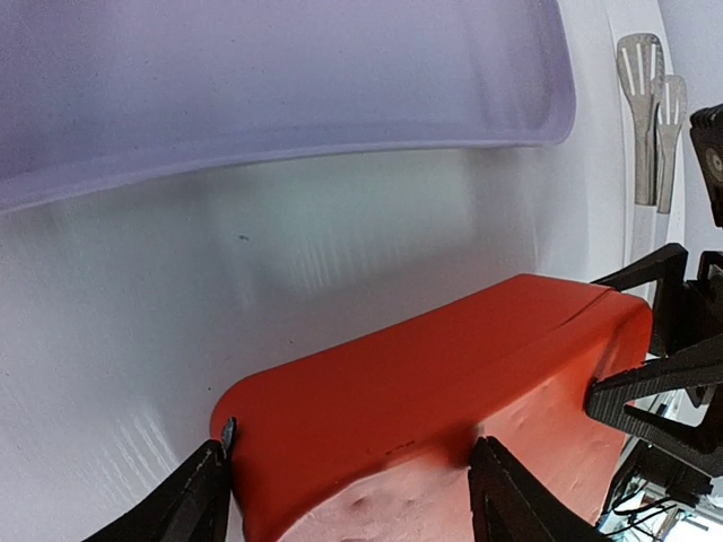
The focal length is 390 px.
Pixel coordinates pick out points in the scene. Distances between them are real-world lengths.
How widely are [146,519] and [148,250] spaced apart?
0.240ft

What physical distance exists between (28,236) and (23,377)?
1.71 inches

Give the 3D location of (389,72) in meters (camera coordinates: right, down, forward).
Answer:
(0.014, -0.072, 0.132)

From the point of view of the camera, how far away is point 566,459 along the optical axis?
124 millimetres

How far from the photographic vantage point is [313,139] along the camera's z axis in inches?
4.79

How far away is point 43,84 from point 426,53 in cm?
13.7

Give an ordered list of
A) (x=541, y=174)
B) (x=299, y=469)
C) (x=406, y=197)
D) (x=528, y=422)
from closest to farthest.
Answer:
(x=299, y=469)
(x=528, y=422)
(x=406, y=197)
(x=541, y=174)

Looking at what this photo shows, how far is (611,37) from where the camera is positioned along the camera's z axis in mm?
231

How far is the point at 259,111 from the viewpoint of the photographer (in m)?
0.111

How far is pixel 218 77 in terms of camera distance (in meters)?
0.103

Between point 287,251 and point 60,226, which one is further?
point 287,251

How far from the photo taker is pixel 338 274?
135mm

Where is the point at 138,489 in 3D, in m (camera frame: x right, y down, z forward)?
(-0.076, 0.080, 0.107)

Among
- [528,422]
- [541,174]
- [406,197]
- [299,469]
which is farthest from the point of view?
[541,174]

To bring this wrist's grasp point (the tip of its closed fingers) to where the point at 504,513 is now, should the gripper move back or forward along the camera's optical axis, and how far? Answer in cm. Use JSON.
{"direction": "back", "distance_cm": 3.1}

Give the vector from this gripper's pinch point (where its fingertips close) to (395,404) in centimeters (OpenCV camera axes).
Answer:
(1.3, -1.4, 0.8)

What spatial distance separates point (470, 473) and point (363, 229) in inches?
3.45

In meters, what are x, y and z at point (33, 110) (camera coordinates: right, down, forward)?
(-0.089, -0.043, 0.076)

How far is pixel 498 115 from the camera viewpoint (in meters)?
0.165

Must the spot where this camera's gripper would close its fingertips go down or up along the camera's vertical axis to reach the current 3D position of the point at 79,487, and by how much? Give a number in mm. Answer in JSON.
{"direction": "down", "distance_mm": 25}

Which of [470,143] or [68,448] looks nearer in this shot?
[68,448]

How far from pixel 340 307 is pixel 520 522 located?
0.094 m

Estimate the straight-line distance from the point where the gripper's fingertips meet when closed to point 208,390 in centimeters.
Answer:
5.3

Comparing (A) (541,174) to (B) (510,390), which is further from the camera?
(A) (541,174)

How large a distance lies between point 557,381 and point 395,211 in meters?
0.083

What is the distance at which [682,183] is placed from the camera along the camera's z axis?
0.383 m

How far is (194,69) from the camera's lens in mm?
99
